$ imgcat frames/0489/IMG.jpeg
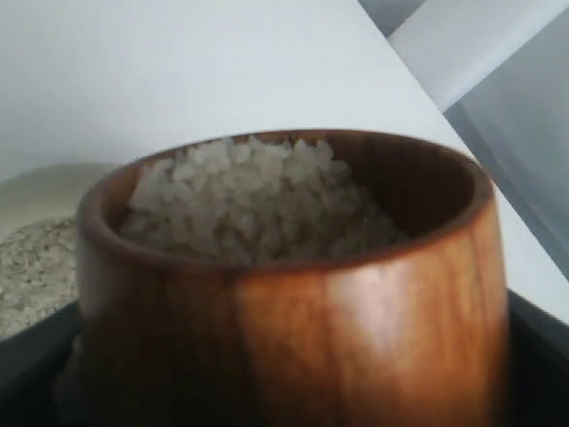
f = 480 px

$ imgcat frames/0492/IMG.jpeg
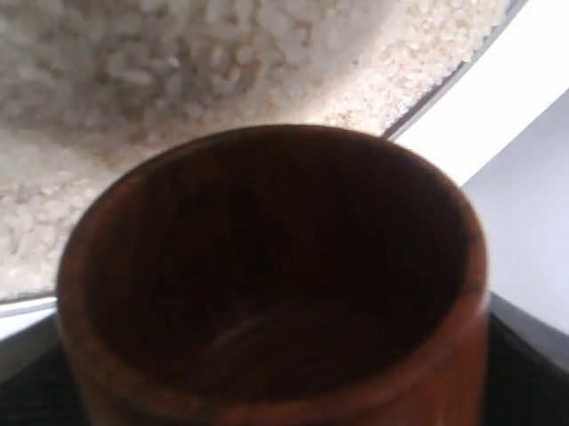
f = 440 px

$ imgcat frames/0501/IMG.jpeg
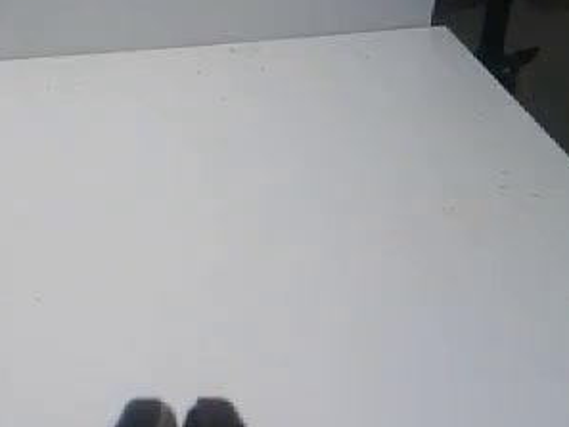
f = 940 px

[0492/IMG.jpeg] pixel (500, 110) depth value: 338 mm.
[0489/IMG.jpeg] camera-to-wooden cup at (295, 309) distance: 61 mm.
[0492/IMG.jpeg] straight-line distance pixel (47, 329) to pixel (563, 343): 93 mm.
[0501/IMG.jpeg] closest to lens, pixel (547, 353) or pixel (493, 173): Pixel (547, 353).
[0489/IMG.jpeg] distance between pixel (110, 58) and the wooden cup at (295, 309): 280 mm.
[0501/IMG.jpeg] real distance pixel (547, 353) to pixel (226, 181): 200 mm.
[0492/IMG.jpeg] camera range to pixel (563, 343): 77 mm.
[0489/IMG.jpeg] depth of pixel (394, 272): 63 mm.
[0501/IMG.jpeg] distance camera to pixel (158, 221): 497 mm.
